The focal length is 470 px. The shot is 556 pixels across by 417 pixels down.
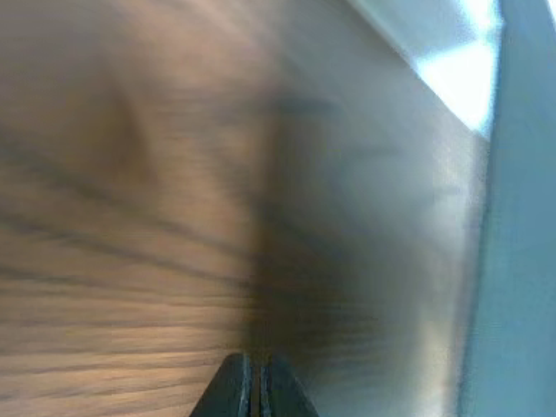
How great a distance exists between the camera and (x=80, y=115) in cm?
12.9

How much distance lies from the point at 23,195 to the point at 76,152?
0.77 inches

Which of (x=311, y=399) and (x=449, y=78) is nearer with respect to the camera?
(x=311, y=399)

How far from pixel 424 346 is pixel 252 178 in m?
0.222

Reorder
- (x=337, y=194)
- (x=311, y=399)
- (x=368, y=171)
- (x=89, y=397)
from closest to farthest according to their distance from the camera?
(x=89, y=397) < (x=311, y=399) < (x=337, y=194) < (x=368, y=171)

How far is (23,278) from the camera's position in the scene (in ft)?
0.379

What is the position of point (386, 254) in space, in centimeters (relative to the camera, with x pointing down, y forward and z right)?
(2.8, 29.1, 6.6)

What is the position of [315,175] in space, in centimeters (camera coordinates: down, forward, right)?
(-1.6, 22.8, 1.8)

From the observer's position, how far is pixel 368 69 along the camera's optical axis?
27.7 cm

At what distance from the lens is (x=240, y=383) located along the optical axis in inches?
3.00

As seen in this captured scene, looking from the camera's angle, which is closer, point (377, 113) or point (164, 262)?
point (164, 262)

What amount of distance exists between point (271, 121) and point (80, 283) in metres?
0.107

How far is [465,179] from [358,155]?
0.669ft

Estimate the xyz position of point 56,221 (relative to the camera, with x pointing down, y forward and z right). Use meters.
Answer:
(0.004, 0.123, -0.060)

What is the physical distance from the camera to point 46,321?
0.120 meters

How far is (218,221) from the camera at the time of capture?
173mm

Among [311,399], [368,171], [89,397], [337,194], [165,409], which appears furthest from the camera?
[368,171]

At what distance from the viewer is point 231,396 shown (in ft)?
0.236

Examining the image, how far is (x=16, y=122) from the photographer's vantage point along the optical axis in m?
0.115

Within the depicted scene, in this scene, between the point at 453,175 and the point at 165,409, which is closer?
the point at 165,409

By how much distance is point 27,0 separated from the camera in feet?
0.387

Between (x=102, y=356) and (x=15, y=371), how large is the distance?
2.5cm

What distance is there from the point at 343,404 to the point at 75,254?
0.575ft
